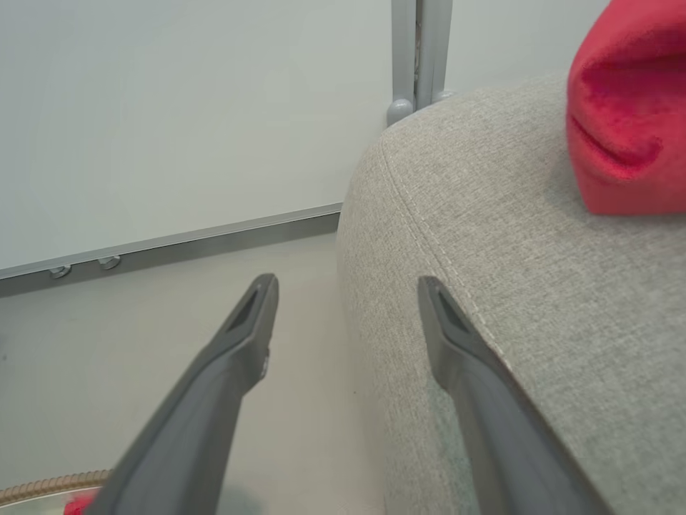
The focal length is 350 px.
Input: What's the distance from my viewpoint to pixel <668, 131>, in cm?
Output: 10.3cm
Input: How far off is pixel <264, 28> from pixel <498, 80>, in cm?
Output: 33.3cm
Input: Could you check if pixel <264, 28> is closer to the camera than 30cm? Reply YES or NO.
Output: NO
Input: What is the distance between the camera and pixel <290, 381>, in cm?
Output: 47.0cm
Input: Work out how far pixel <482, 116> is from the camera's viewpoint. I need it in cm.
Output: 21.0cm
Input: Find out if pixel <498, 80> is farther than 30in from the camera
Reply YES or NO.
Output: NO
